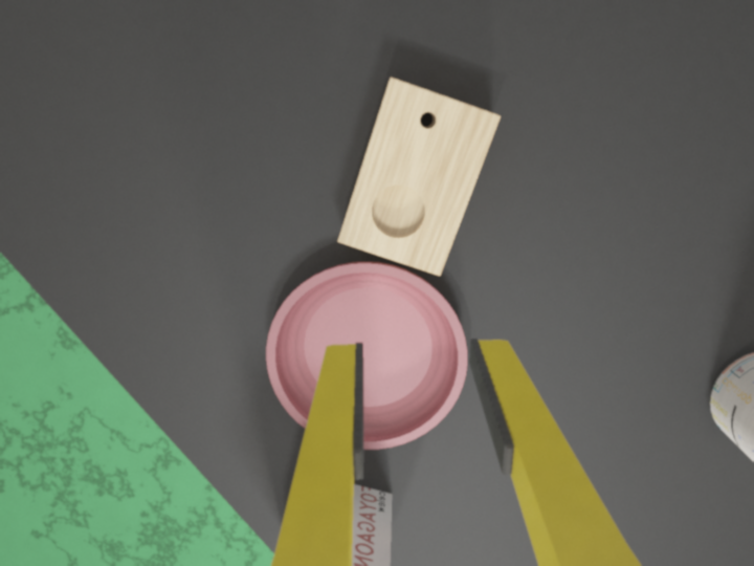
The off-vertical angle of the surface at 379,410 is 66 degrees.
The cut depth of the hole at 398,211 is 0.6 cm.
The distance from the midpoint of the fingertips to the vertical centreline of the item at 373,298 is 7.0 cm.
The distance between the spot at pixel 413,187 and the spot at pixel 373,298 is 6.8 cm.
